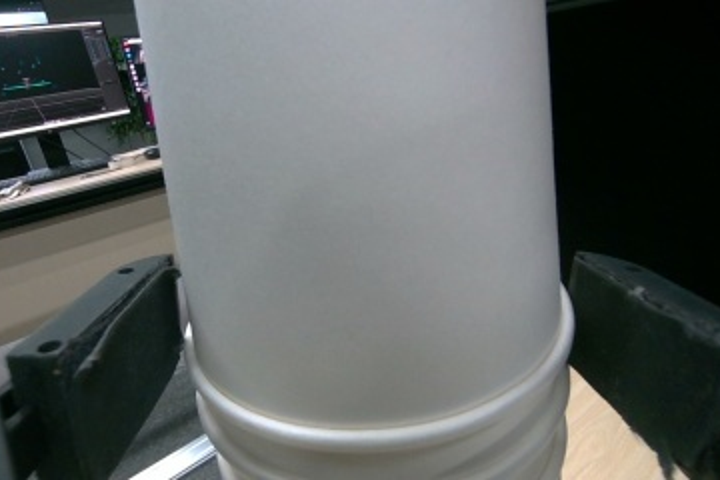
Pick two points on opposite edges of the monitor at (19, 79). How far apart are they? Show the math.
Actual size ≈ 35.7 cm
Endpoints: (12, 28), (27, 136)
Size in the image = √((27 − 12)² + (136 − 28)²) = 109 px
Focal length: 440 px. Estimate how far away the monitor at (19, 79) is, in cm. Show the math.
Depth = focal length × actual size / size in the image = 440 × 35.7 / 109 = 144.1 cm
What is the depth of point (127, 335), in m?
0.076
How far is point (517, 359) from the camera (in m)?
0.062
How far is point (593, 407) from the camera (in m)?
0.396
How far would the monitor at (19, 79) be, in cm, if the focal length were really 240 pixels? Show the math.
Depth = focal length × actual size / size in the image = 240 × 35.7 / 109 = 78.6 cm
